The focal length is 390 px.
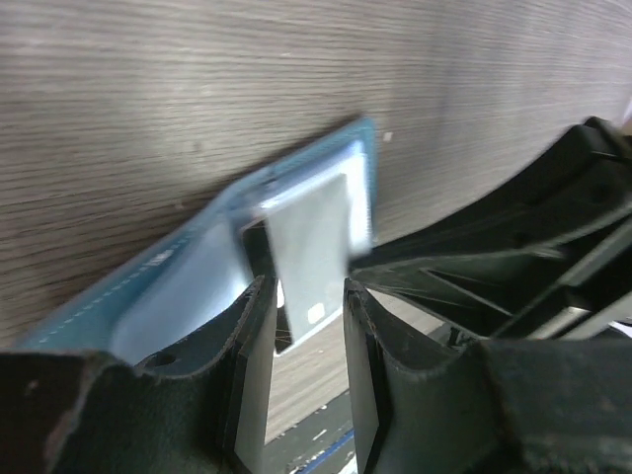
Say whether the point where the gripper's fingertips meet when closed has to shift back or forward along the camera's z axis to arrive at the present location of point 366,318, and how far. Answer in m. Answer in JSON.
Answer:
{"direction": "back", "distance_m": 0.051}

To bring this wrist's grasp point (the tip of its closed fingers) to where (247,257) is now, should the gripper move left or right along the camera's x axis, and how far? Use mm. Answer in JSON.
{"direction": "left", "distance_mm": 24}

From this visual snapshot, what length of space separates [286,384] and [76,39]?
19.9 centimetres

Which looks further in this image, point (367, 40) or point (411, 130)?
point (411, 130)

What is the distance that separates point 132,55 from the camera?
0.360 ft

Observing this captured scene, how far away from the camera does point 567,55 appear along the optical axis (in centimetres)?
31.4

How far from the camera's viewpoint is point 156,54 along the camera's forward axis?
0.11 metres

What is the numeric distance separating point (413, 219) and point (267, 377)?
0.541 ft

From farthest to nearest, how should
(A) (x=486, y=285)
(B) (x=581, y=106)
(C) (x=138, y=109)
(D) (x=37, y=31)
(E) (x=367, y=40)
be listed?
(B) (x=581, y=106)
(A) (x=486, y=285)
(E) (x=367, y=40)
(C) (x=138, y=109)
(D) (x=37, y=31)

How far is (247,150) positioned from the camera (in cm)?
14.8

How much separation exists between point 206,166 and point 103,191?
35 millimetres

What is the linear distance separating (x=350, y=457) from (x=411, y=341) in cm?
31.9

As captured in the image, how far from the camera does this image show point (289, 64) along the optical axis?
14.5 cm

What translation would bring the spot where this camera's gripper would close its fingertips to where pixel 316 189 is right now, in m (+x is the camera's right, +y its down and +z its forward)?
(0.003, -0.039, 0.012)

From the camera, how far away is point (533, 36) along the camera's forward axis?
0.26 meters

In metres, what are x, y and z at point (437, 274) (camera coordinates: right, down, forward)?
(0.058, 0.017, 0.187)

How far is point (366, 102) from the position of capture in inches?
7.11

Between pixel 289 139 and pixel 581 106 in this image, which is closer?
pixel 289 139

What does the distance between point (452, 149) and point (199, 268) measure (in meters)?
0.18

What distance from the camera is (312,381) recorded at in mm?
253

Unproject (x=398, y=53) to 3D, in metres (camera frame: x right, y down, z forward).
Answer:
(0.038, -0.087, 0.181)

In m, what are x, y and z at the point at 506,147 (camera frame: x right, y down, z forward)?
(0.150, -0.073, 0.306)

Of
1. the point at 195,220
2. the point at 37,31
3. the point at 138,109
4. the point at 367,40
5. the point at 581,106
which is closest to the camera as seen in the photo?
the point at 37,31

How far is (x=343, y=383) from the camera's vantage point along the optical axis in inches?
11.17

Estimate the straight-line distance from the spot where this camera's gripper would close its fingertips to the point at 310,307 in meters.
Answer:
0.05

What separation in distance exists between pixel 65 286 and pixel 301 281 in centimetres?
9.3

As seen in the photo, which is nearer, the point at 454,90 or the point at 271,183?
the point at 271,183
